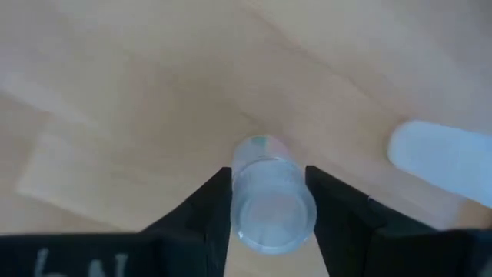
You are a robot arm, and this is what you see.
Could a parallel gripper set to 10 millimetres close around the small bottle @ [274, 206]?
no
